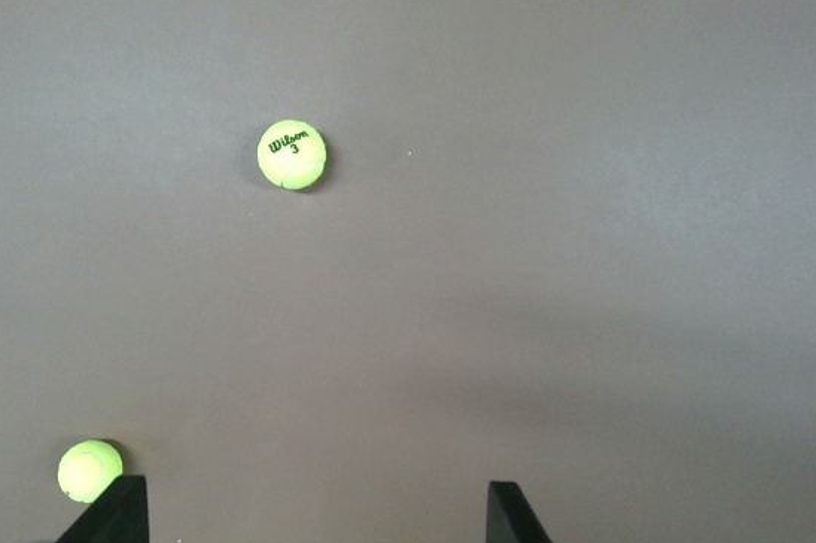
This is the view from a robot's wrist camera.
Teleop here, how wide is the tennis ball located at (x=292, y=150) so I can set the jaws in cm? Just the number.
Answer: 6.7
